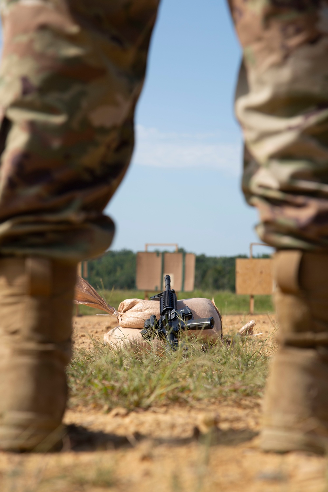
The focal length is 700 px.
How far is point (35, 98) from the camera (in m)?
1.79
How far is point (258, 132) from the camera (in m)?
1.81
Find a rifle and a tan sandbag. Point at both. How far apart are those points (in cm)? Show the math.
Rifle: pixel (172, 319), depth ≈ 299.8 cm
Tan sandbag: pixel (153, 308), depth ≈ 323.7 cm
Offset across the image ≈ 9.2 cm
Depth offset = 323.7 - 299.8 = 23.9 cm
Straight-line distance = √(offset across the image² + depth offset²) = √(9.2² + 23.9²) = 25.6 cm
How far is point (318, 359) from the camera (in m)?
1.78
